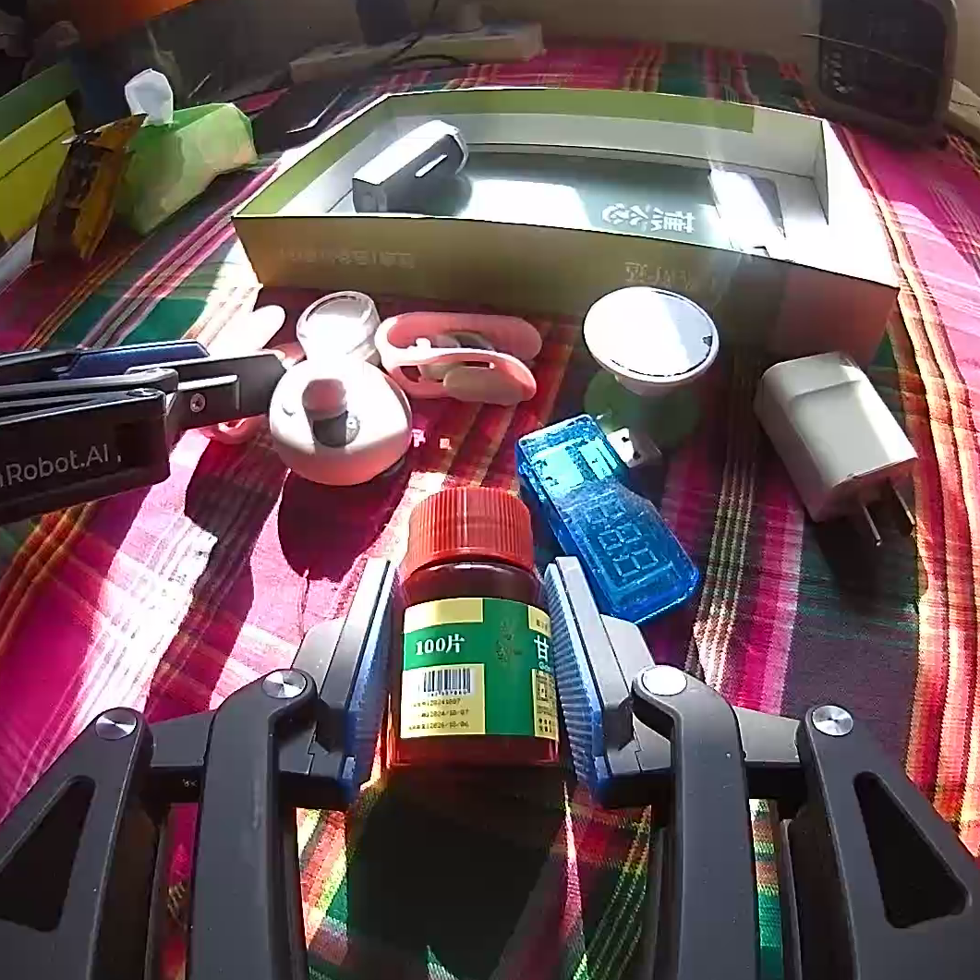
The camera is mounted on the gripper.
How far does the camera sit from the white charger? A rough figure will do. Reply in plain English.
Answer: The camera depth at the white charger is 12 cm.
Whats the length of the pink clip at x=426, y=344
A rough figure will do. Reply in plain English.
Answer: At its longest, the pink clip at x=426, y=344 measures roughly 5 cm.
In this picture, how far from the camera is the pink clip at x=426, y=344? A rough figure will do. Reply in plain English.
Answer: The distance between the camera and the pink clip at x=426, y=344 comes out to 17 cm.
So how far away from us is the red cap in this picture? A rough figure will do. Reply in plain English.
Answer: As far as I can tell, the red cap is 11 cm from the camera.
